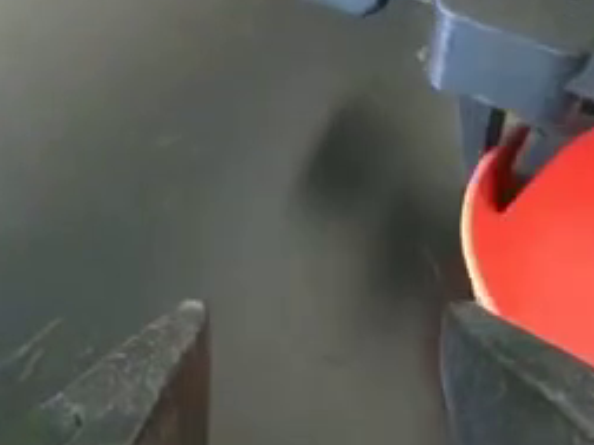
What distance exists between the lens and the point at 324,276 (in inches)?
13.96

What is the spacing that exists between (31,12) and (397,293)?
0.24 meters

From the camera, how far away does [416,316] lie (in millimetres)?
349

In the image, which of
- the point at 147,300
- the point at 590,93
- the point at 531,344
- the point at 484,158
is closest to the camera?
the point at 531,344

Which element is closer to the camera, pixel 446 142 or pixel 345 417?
pixel 345 417

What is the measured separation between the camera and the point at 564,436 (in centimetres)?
7.3

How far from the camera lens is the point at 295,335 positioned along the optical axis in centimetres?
34.5

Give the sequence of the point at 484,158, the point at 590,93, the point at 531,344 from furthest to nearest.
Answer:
the point at 484,158 > the point at 590,93 > the point at 531,344

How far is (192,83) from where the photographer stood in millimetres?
390

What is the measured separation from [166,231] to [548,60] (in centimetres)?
20.9

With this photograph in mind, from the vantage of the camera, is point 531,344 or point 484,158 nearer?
point 531,344

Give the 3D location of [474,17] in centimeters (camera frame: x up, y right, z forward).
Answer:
(5.6, 4.8, 20.7)

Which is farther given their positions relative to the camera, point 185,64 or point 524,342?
point 185,64

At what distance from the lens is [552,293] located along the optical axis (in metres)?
0.32

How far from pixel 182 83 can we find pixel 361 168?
0.335 ft

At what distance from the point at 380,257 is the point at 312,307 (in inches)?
1.57

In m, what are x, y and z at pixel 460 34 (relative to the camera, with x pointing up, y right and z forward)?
(0.052, 0.045, 0.212)

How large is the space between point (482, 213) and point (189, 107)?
0.16 metres

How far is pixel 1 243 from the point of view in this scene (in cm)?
35.7

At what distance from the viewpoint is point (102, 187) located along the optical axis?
0.37 m

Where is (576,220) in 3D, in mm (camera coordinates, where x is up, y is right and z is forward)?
(1, 115, 321)

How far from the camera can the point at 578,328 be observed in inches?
12.32

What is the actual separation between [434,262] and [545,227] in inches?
2.27
